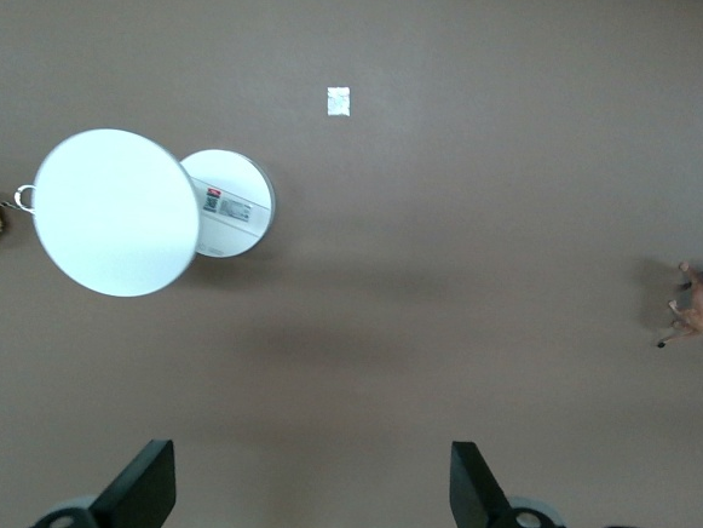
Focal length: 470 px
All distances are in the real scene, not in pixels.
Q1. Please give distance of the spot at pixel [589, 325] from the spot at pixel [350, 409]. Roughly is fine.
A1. 0.32 meters

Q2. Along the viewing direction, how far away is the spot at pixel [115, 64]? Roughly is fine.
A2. 0.51 meters

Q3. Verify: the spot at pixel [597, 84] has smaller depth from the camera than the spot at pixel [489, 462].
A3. yes

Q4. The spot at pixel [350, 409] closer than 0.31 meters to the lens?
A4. no

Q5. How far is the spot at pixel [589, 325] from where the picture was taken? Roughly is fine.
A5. 0.60 meters

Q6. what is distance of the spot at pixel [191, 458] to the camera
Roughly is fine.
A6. 0.61 meters

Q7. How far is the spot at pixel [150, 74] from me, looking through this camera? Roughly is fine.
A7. 0.51 meters

